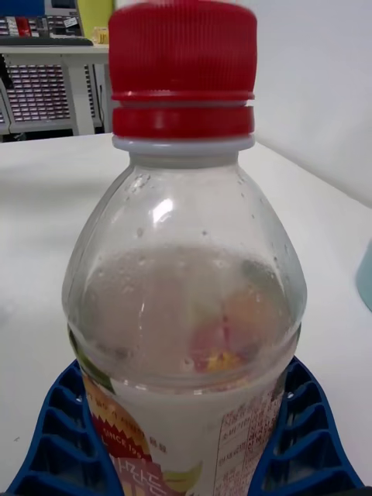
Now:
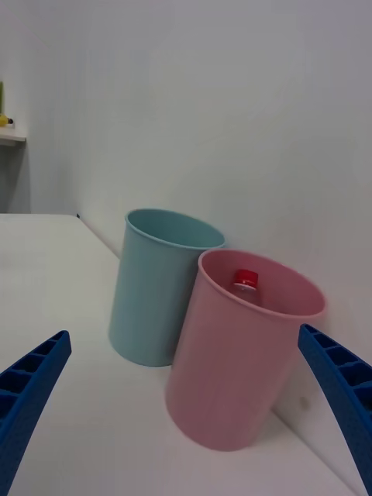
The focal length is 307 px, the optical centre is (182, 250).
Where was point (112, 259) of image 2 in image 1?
[301, 172]
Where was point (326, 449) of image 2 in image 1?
out of view
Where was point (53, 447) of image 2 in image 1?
out of view
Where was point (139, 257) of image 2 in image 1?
out of view
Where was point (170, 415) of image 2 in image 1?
out of view
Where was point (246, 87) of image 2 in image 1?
out of view
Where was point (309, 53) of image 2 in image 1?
out of view
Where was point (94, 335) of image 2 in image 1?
[337, 298]
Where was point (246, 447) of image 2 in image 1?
out of view
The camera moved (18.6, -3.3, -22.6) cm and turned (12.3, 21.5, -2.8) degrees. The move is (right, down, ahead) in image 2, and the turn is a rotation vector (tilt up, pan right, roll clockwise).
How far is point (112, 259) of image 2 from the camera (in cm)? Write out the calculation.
Match in image 1: (301, 172)
Lens distortion: small
Corrected for the turn = (301, 172) rotated by (-12.3, -21.5, 2.8) degrees = (180, 246)
Disparity in x = 180 - 112 = 68 px
Pixels from centre = 180 - 182 = -2 px
Depth = (focal length * move right - pixels from centre * move ahead) / disparity = (307 * 18.6 - (-2) * (-22.6)) / 68 = (5710.2 - 45.2) / 68 = 5665 / 68 = 83.3 cm
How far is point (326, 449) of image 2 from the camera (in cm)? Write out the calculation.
Match in image 1: out of view, so can't triangulate
Depth ≈ 42.1 cm
